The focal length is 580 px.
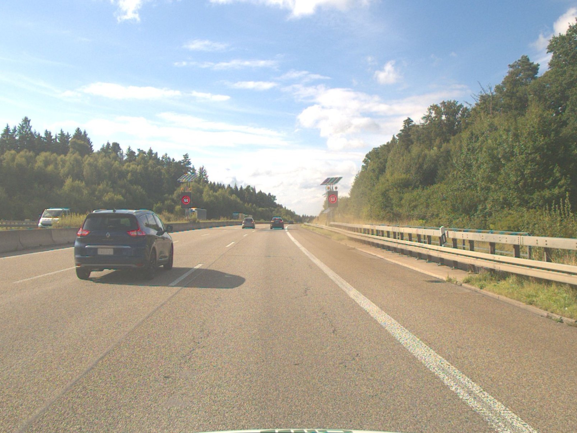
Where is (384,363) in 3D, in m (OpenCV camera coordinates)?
(1.04, 1.52, 6.36)

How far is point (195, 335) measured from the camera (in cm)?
764

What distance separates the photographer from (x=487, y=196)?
62817 mm

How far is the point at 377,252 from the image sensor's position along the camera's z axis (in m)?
25.1

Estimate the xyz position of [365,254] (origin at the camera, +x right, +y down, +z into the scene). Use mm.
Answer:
(3319, 1579, 25255)

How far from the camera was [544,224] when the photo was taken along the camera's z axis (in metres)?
21.3

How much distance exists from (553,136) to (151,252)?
167 ft

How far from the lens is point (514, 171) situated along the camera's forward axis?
5568 centimetres

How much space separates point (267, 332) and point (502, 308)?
4.81 m

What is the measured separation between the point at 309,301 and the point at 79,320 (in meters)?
4.14

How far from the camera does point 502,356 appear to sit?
6.71 m

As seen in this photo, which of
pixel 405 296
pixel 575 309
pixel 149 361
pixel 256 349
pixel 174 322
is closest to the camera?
pixel 149 361

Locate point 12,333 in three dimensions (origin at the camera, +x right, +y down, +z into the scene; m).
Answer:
(-3.65, 1.48, 7.63)

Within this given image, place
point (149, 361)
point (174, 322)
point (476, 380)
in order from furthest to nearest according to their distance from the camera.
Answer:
1. point (174, 322)
2. point (149, 361)
3. point (476, 380)

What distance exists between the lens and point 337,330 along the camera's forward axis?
8218 mm

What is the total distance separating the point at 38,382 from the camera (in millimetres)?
5352

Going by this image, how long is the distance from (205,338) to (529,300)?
20.5 ft

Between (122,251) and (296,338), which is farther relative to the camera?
(122,251)

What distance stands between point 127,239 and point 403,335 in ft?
21.6

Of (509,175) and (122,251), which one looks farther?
(509,175)

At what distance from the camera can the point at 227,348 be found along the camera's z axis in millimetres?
6898

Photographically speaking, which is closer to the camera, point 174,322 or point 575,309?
point 174,322

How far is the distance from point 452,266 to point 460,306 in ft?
24.4
